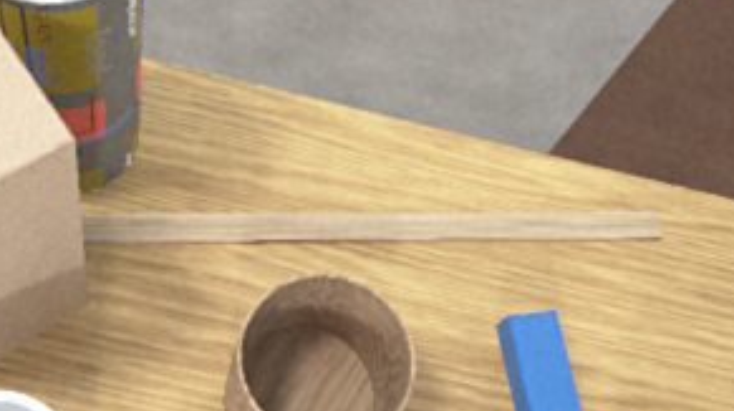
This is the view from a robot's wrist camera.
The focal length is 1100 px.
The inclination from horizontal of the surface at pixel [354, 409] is 0 deg.
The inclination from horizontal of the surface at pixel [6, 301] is 90 deg.
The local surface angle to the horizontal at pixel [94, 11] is 90 deg.
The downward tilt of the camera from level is 63 deg.
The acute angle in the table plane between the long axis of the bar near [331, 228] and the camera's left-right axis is 5 deg.
